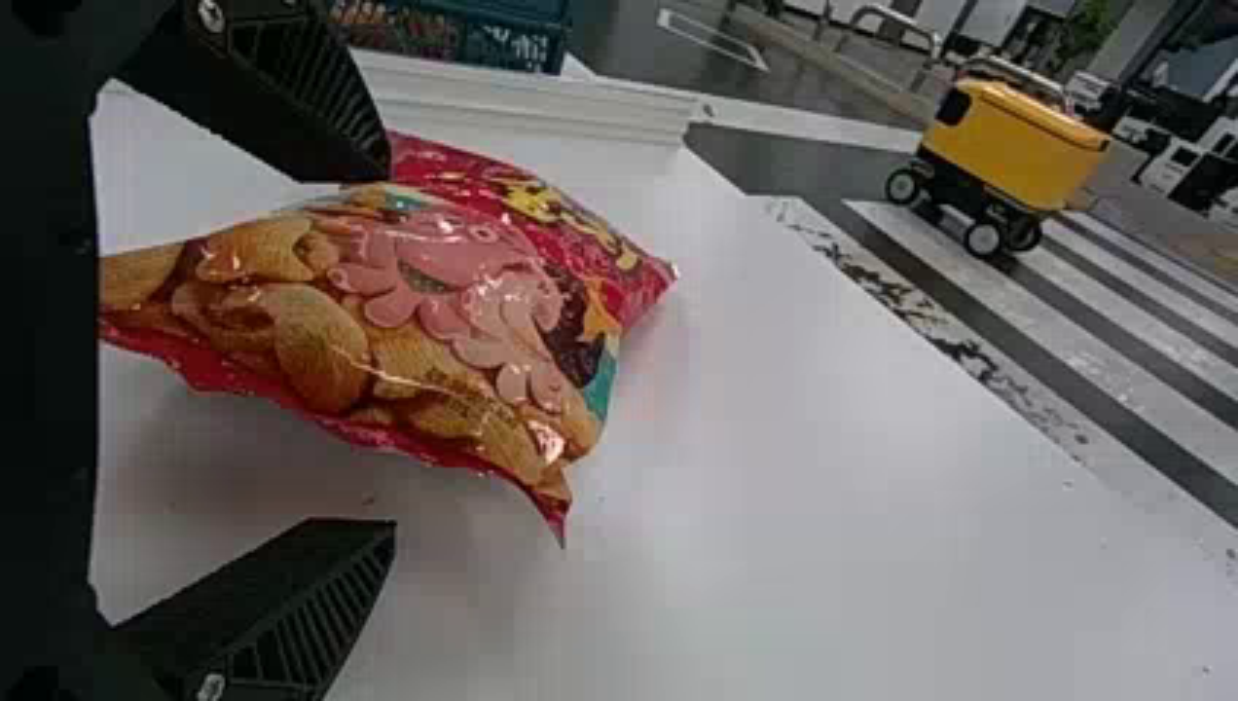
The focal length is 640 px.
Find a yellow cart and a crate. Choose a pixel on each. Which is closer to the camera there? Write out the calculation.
Yellow cart: pixel (1008, 156), depth ≈ 311.2 cm
Crate: pixel (436, 30), depth ≈ 49.5 cm
Compare the depths: 49.5 < 311.2
Answer: crate
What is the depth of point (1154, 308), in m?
3.554
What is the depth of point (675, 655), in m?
0.201
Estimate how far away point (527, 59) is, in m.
0.558
